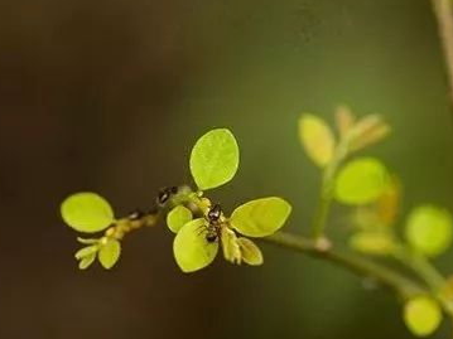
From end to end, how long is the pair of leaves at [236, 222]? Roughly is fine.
~2 centimeters

